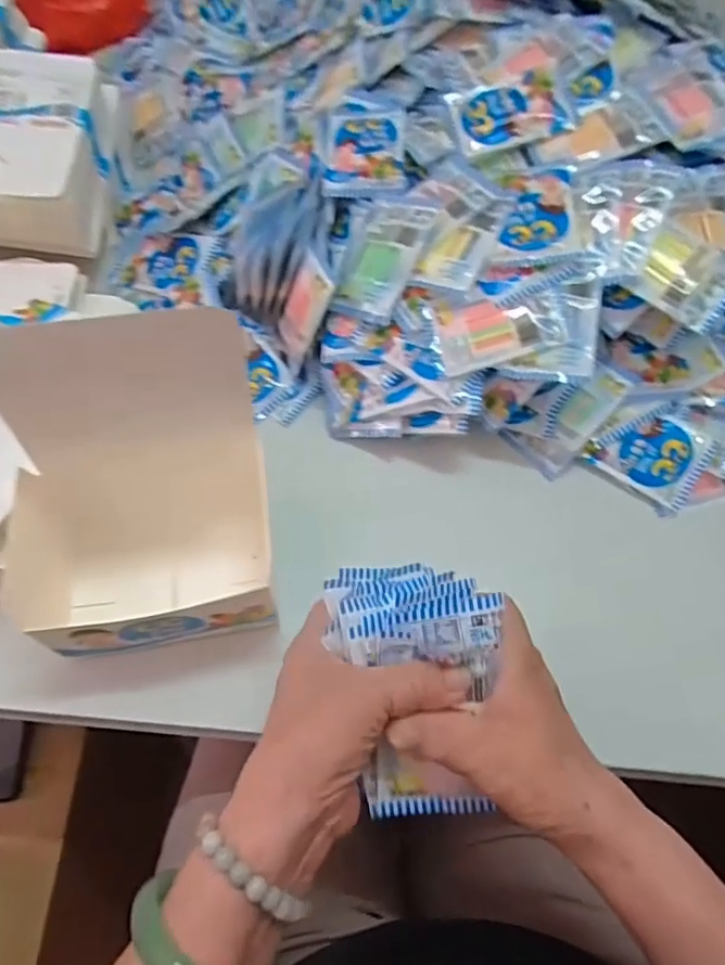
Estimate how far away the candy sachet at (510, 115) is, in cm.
50.2
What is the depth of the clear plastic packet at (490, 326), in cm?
45.2
